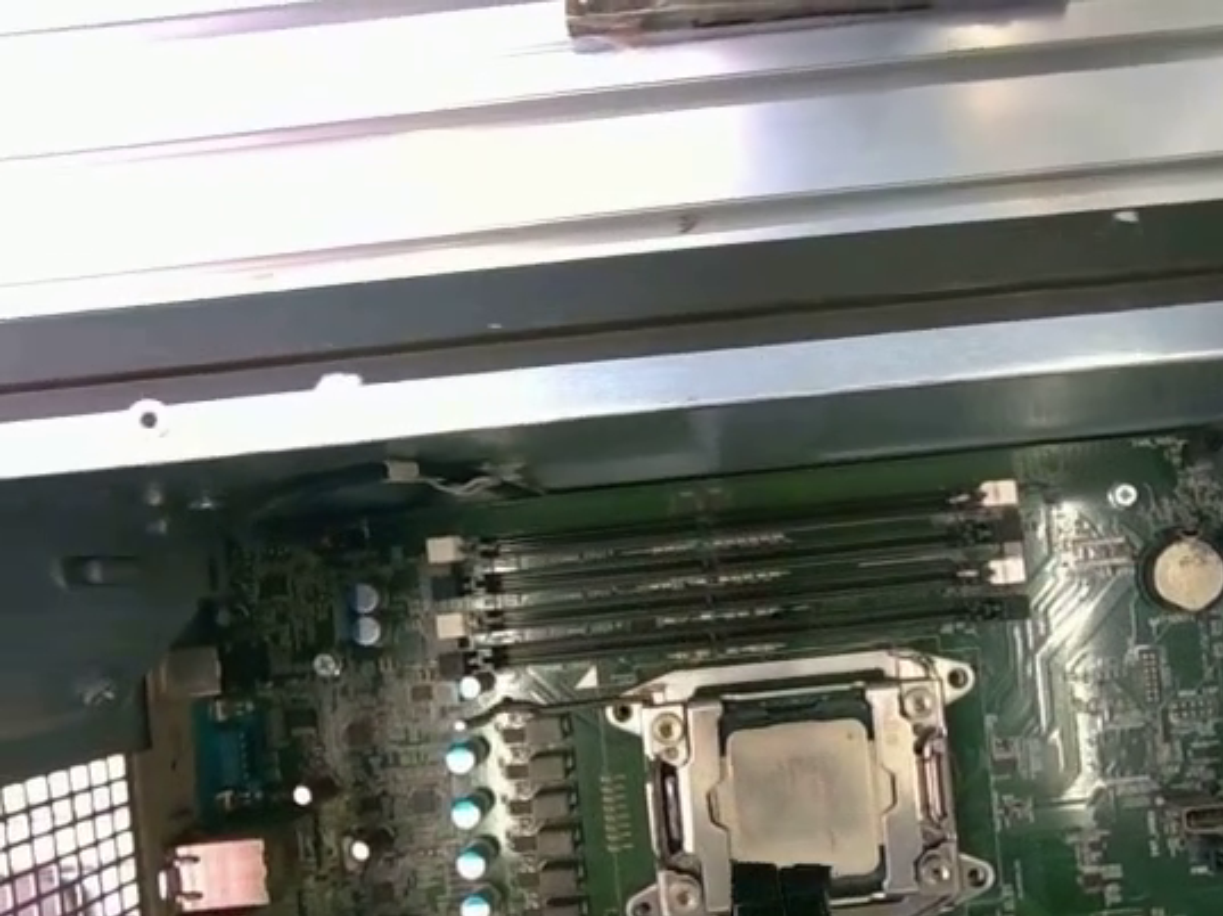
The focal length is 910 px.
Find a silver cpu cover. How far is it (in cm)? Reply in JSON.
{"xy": [811, 757], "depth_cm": 24.4}
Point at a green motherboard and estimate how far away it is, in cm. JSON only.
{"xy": [468, 696], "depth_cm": 24.6}
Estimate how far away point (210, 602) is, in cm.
24.5
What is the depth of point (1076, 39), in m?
0.281
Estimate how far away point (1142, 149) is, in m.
0.281
